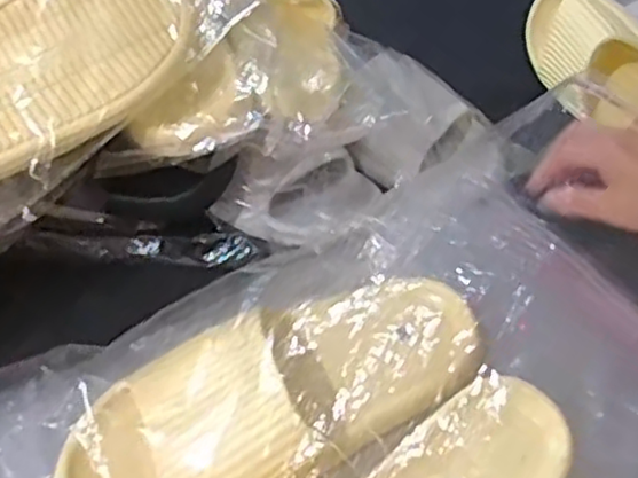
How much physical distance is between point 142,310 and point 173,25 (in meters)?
0.194

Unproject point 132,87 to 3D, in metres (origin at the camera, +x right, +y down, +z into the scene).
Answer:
(-0.111, -0.093, 0.460)

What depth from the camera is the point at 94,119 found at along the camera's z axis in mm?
452

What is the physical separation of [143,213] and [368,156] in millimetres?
185

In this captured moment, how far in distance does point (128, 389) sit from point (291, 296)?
107 mm

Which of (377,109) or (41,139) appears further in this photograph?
(377,109)

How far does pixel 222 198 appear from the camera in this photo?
55.9 cm

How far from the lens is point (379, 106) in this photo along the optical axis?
544 millimetres

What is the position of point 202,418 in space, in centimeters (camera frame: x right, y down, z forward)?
(-5.7, 9.0, 40.9)

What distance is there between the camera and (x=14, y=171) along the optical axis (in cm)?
45.1

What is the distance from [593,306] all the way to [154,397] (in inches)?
11.34

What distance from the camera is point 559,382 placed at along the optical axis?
0.458 metres

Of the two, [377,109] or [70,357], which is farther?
[377,109]

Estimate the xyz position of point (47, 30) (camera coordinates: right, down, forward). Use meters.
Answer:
(-0.162, -0.128, 0.461)

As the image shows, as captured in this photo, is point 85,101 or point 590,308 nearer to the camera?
point 85,101

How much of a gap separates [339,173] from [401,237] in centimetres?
11.1

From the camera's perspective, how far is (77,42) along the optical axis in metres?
0.461

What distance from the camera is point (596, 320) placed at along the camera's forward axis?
49.3cm

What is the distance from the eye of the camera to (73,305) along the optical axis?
21.34 inches

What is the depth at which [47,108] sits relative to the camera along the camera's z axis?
0.454 m

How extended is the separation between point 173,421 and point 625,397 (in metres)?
0.265
